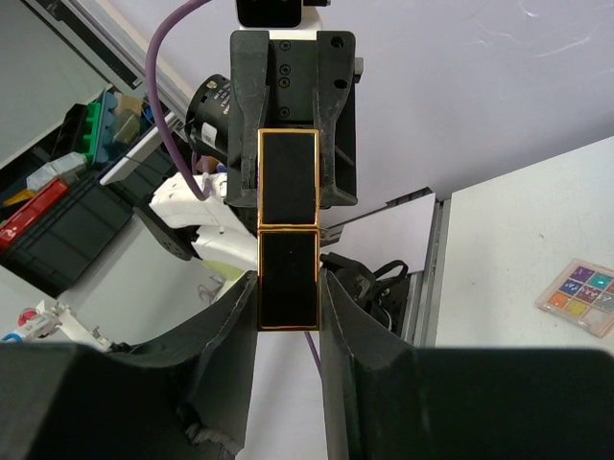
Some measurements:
depth of the surface at column 329, row 73
(in inches) Answer: 7.9 inches
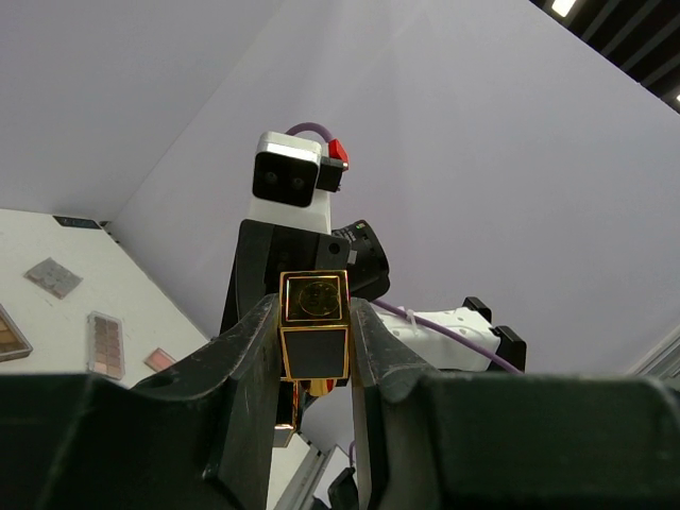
depth of the surface at column 477, row 294
(in inches) Answer: 33.1 inches
